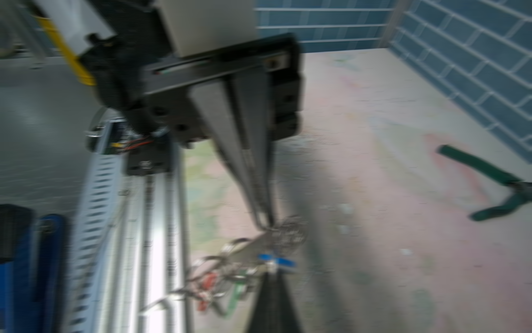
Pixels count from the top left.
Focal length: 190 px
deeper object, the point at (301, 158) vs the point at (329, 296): the point at (301, 158)
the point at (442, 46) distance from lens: 21.7 inches
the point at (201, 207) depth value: 11.4 inches
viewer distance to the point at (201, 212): 11.3 inches
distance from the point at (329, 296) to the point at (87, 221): 13.5 inches
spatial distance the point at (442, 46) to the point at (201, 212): 30.7 inches
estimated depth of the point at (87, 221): 10.3 inches
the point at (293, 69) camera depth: 5.2 inches
